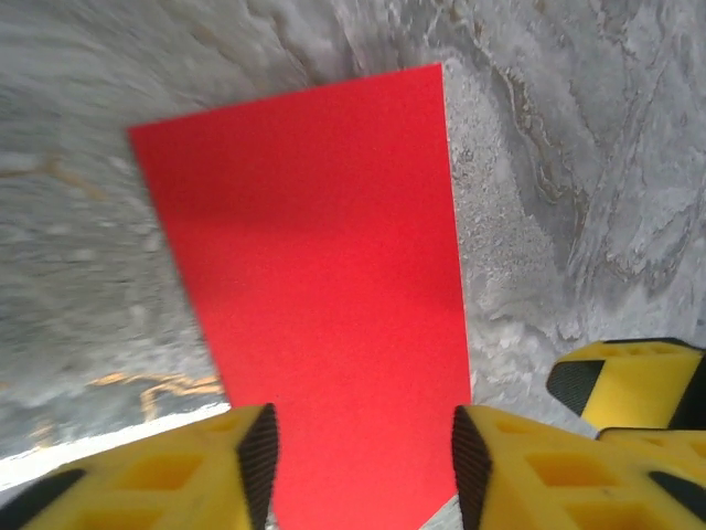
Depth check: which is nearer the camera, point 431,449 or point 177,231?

point 177,231

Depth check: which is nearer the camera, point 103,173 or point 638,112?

point 103,173

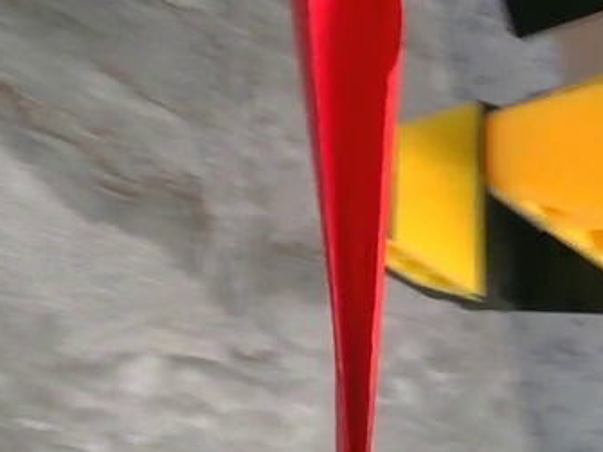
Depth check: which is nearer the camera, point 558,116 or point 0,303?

point 558,116

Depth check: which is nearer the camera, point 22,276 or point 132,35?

point 22,276

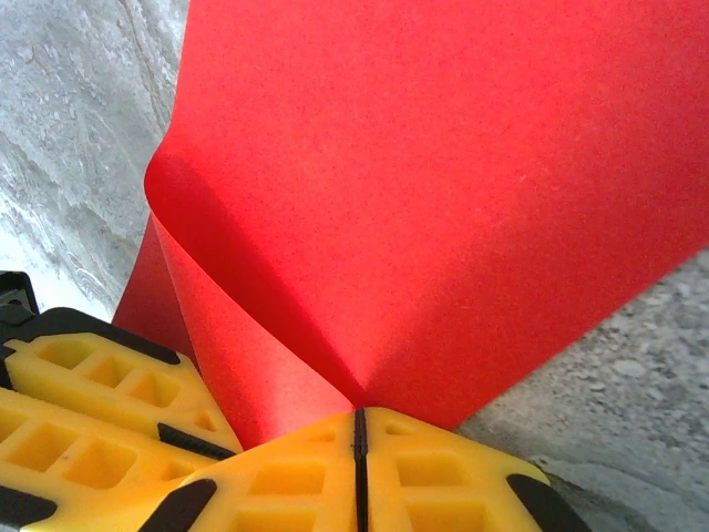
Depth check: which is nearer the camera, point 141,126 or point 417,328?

point 417,328

